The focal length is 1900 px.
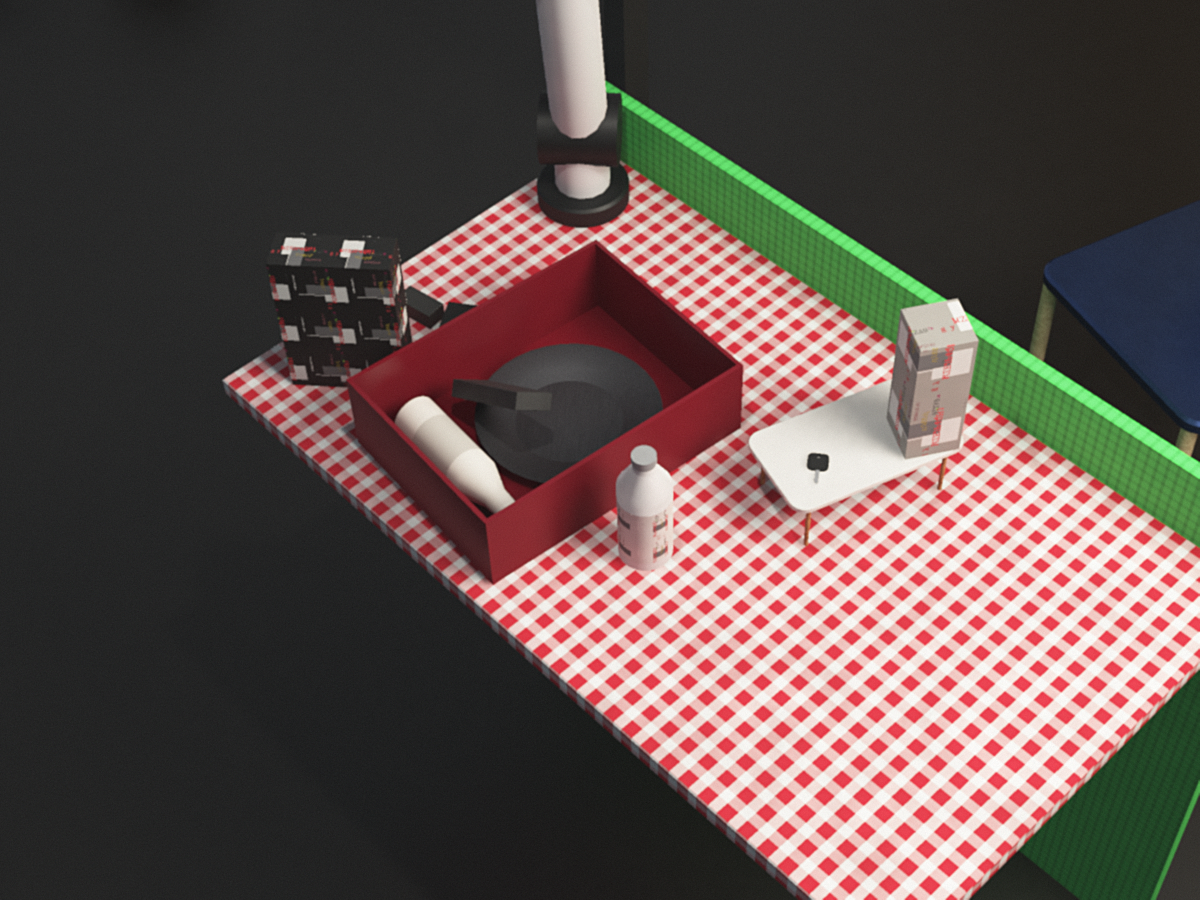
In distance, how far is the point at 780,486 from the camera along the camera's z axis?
2.291m

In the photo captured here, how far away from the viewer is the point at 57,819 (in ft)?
10.369

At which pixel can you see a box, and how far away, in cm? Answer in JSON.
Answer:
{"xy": [502, 395], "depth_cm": 237.1}

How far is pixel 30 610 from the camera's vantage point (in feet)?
11.296

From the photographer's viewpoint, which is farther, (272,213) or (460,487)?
(272,213)

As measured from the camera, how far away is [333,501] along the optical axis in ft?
11.775

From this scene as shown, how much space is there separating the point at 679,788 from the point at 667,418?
1.528 feet

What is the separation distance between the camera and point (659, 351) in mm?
2538

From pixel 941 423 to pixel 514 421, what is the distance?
1.839 ft

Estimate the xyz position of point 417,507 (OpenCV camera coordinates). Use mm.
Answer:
(-231, 73, 2400)

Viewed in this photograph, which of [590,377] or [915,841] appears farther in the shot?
[590,377]

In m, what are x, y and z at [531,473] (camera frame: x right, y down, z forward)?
(-0.087, 0.030, 2.404)

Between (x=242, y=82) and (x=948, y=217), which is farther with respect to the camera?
(x=242, y=82)

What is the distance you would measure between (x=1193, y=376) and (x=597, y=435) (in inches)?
46.48

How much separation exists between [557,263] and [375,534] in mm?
1160

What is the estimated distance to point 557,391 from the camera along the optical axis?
251.3 centimetres

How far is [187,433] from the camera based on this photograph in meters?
3.711

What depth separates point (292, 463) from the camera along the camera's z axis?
3.653 m
